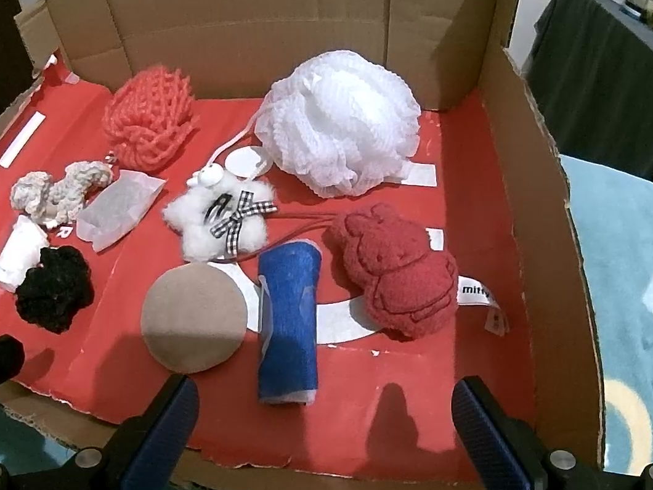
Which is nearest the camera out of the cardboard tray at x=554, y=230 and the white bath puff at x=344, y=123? That's the cardboard tray.
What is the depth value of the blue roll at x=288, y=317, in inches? I'd say 6.3 inches.
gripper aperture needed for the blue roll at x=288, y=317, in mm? Approximately 25 millimeters.
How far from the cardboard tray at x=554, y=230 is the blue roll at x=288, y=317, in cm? Best guess: 11.3 centimeters.
